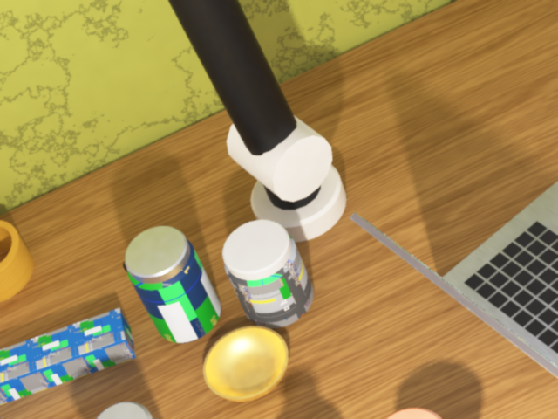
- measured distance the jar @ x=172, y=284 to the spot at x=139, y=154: 35 cm
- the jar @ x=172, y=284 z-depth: 171 cm
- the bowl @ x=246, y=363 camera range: 174 cm
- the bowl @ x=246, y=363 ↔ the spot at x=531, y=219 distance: 35 cm
